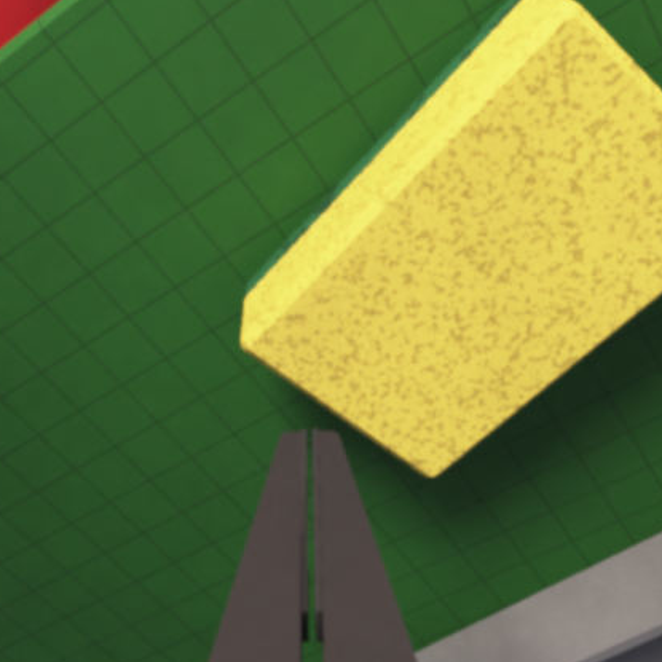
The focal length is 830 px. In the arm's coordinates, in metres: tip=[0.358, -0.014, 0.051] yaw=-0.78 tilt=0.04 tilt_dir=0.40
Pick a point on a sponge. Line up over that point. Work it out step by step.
Sponge: pixel (493, 236)
Spot straight below the gripper: (301, 208)
Gap right in the picture ≈ 0.037 m
Gap up in the picture ≈ 0.005 m (measured parallel to the ground, though from here the point appears below the landing spot)
Picture right, in the arm's axes = (cos(yaw), sin(yaw)) = (cos(-0.78), sin(-0.78)) = (0.711, -0.703)
Picture up, in the arm's axes = (-sin(yaw), cos(yaw)) = (0.703, 0.711)
Move = gap right × picture right + gap up × picture up = 0.037 × (0.711, -0.703) + 0.005 × (0.703, 0.711) = (0.030, -0.022) m
Target = tip + move = (0.358, -0.014) + (0.030, -0.022) = (0.388, -0.036) m
Distance to move = √(0.030² + (-0.022)²) = 0.037 m
Lined up to begin with (within 0.02 m)? 0.037 ≥ 0.02, so no
